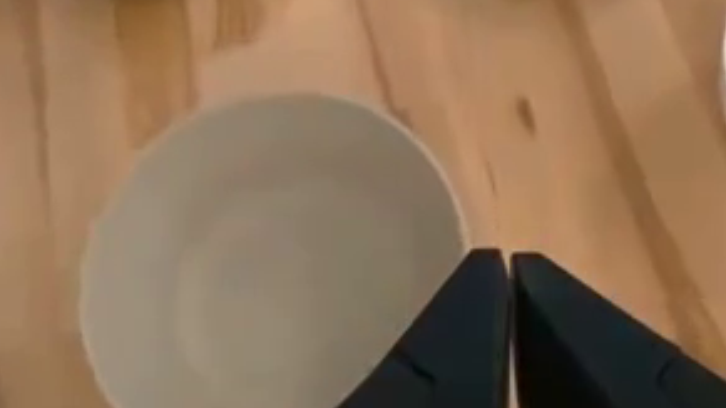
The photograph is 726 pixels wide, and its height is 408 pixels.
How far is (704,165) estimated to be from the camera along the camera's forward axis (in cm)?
40.6

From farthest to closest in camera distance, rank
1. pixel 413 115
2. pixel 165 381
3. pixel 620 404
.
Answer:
pixel 413 115 → pixel 165 381 → pixel 620 404

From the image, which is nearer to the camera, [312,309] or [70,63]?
[312,309]

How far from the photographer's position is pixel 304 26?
46.4 cm

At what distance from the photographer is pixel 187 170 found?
39.9cm

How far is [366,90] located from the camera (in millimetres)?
446

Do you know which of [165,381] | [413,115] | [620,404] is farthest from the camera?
[413,115]

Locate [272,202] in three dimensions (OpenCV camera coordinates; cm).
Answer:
(-4.4, -0.1, 41.5)

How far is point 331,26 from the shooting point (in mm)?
462

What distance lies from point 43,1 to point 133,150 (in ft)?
0.388

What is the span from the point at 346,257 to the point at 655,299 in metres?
0.153

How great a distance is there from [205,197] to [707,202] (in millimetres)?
253

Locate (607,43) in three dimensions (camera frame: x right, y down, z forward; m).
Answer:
(0.136, -0.089, 0.435)

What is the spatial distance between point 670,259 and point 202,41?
0.927 feet

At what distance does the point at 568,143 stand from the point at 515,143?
0.091 ft

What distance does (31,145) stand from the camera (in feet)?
1.515

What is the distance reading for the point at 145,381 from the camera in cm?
37.5

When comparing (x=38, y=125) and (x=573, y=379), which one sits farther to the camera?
(x=38, y=125)

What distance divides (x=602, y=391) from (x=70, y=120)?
1.441 feet

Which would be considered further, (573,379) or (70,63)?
(70,63)

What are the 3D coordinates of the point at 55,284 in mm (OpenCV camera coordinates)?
(-155, 40, 434)

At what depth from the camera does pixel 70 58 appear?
47.7 cm

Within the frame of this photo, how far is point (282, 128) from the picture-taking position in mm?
395
